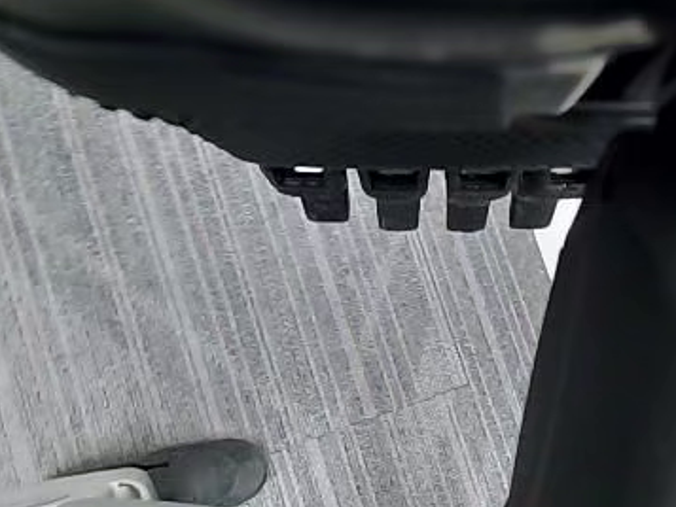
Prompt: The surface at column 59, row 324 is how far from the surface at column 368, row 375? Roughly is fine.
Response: I'd say 30 centimeters.

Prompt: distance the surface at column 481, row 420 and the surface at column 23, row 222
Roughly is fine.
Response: Around 50 centimeters, point to point.

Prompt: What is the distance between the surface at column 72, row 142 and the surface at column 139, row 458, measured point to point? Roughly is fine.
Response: The distance is about 32 centimeters.

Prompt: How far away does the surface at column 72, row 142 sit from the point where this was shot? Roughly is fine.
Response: Around 63 centimeters.

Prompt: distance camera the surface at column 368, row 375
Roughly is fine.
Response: The surface at column 368, row 375 sits about 60 centimeters away.

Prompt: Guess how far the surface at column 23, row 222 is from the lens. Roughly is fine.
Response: Looks like 59 centimeters.

